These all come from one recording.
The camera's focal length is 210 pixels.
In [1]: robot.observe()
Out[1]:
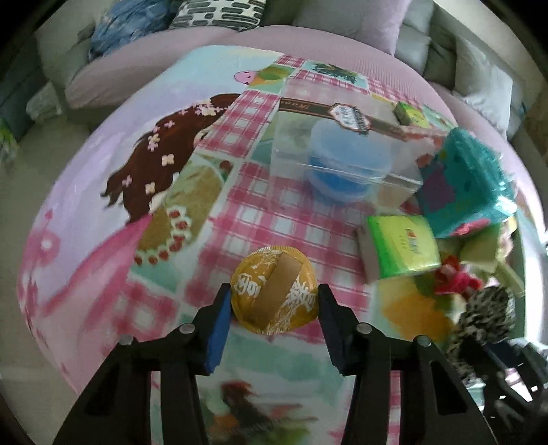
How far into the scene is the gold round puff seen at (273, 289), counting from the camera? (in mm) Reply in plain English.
108mm.
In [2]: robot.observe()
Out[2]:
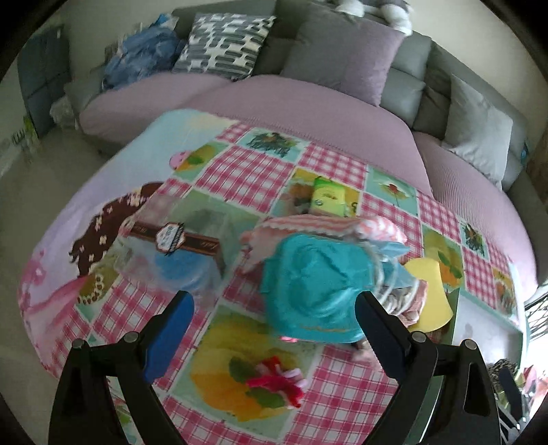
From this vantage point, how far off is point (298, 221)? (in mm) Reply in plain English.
I'd say 229mm.
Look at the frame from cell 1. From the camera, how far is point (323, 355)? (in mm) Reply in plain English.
Estimated at 116mm.
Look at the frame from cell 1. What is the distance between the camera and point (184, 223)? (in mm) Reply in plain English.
Maybe 144mm.
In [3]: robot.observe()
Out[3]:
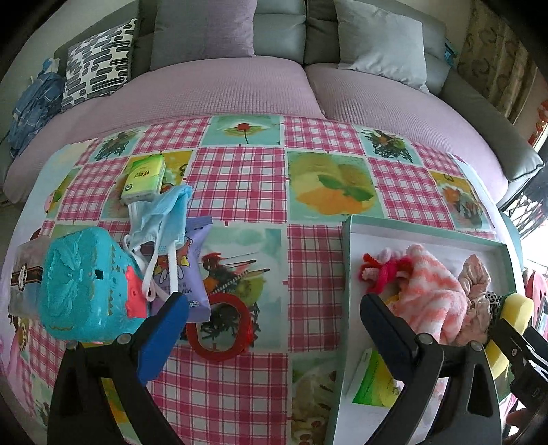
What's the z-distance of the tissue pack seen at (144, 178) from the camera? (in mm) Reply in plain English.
I'd estimate 211mm.
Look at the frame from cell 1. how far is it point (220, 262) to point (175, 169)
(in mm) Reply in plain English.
~93mm
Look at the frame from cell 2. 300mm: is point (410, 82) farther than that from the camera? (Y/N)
Y
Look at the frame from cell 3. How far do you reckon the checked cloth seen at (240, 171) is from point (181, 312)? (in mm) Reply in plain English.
It's about 193mm.
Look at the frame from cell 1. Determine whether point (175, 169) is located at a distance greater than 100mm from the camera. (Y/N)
Y
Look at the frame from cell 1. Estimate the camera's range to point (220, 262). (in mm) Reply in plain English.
About 136mm from the camera.
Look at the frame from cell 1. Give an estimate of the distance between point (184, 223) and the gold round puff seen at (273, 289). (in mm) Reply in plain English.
About 83mm apart.
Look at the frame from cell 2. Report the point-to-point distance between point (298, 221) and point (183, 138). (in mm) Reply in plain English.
About 303mm.
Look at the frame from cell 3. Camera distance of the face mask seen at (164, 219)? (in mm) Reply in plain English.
Maybe 163mm.
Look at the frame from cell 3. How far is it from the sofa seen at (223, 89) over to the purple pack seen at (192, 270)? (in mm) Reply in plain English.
Around 430mm, point to point.
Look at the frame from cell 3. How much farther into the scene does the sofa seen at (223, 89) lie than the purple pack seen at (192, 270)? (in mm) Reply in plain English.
Roughly 229mm farther from the camera.
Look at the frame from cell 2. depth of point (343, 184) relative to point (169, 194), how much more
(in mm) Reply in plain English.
It's 54mm farther away.
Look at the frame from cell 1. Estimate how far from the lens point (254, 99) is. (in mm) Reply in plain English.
It's about 213mm away.
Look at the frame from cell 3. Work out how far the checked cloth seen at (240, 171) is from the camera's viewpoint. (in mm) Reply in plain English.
249mm, roughly.
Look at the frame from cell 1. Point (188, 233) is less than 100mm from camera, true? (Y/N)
N
